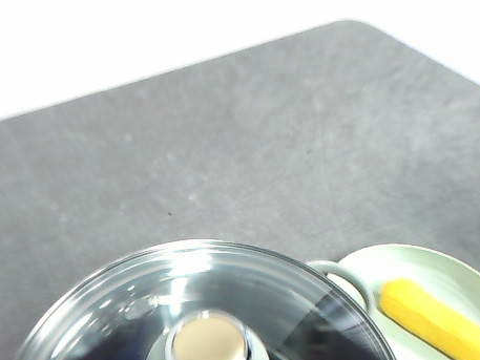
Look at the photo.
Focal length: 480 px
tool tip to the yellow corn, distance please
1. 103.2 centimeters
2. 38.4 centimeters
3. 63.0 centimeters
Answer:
2
